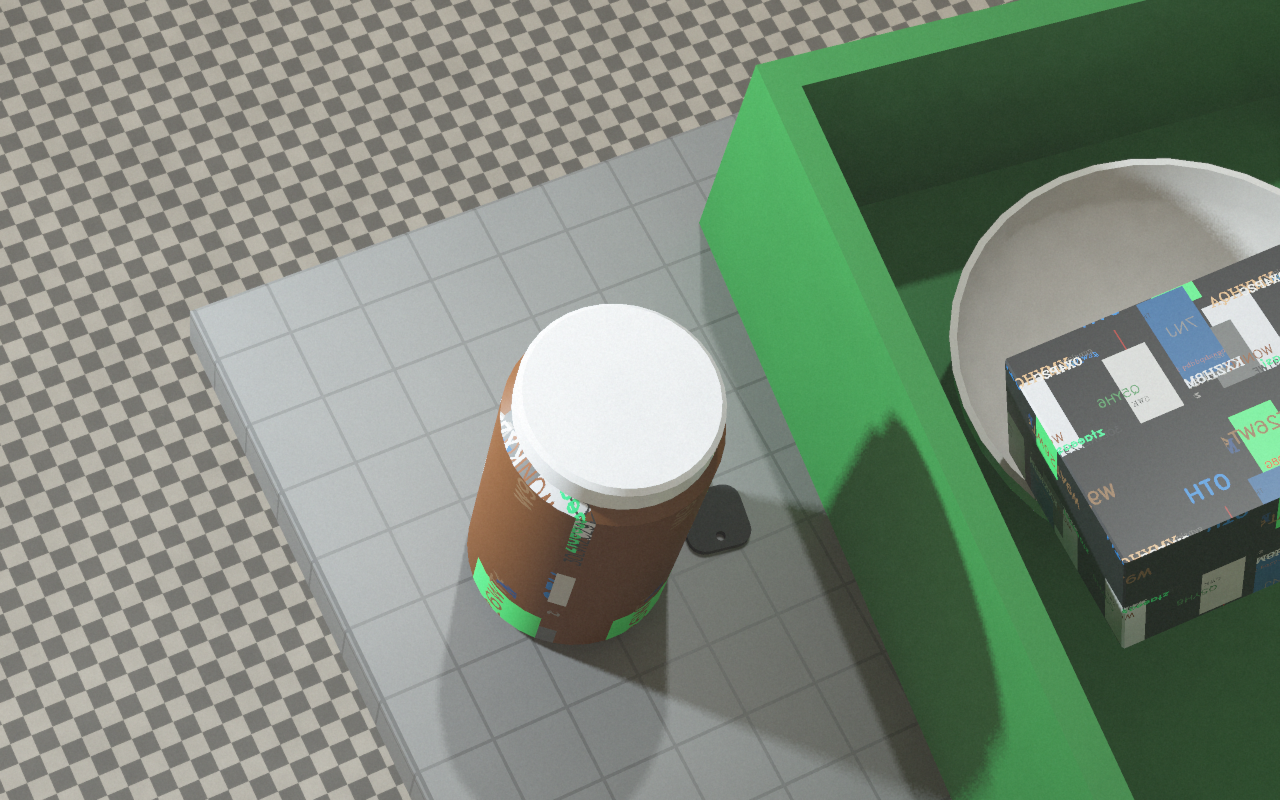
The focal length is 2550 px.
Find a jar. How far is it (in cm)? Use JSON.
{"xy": [595, 472], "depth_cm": 85.2}
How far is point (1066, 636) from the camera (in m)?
1.007
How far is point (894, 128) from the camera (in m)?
1.023
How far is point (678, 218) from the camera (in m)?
1.066
